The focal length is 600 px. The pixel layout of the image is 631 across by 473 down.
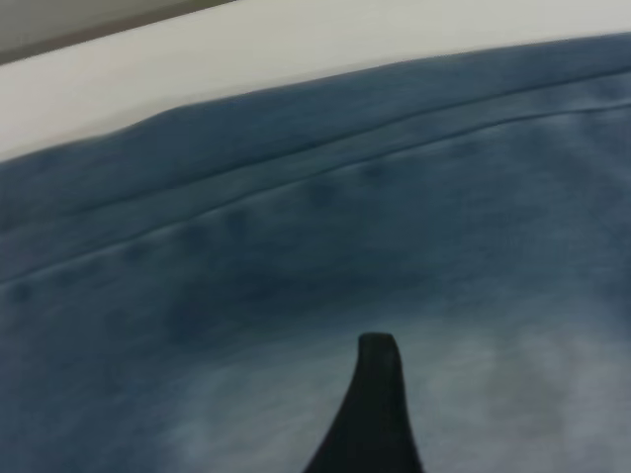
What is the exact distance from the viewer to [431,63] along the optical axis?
25.6 cm

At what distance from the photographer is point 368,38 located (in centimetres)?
25.8

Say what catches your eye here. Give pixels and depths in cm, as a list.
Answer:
- denim (295, 246): 22.9 cm

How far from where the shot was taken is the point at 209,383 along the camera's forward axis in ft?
0.709

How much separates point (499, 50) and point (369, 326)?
5.18 inches

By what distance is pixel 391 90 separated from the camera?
0.250 m

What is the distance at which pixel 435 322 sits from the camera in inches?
8.88

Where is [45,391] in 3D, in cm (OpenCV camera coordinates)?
(-9.3, 5.4, 21.1)

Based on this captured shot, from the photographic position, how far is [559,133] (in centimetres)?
25.2

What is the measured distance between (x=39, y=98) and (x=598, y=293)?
23.0 centimetres

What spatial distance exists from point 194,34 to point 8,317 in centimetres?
13.1

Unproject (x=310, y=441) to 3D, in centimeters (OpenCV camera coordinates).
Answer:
(-0.2, 7.3, 21.4)

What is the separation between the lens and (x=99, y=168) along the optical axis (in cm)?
23.4

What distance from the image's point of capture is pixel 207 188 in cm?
23.4

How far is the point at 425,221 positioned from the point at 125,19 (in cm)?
14.7
